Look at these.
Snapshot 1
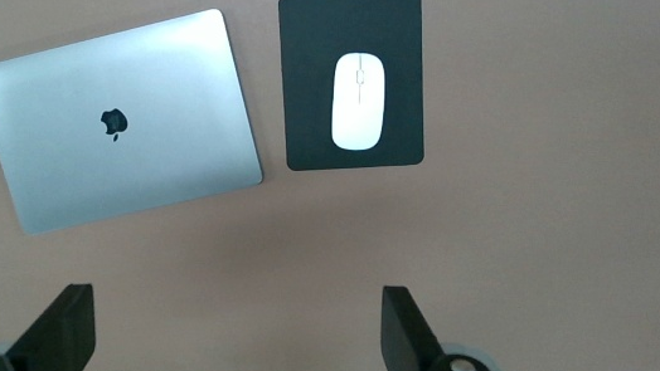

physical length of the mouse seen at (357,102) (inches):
4.5
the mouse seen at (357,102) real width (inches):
2.3
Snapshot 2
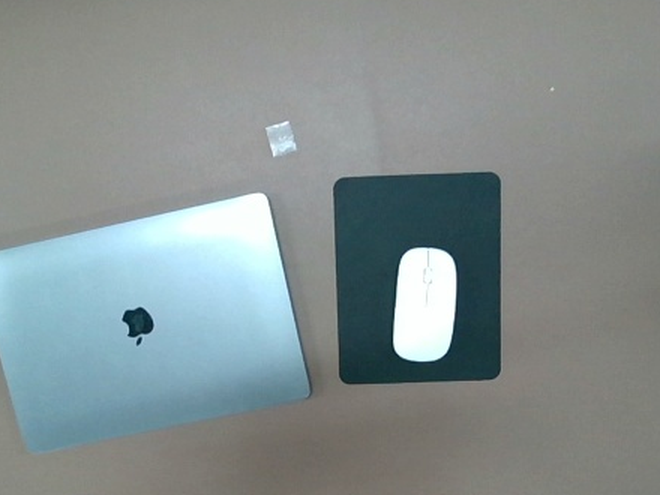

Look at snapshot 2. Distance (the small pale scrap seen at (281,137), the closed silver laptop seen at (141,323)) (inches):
9.0
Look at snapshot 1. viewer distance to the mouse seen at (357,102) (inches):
22.3
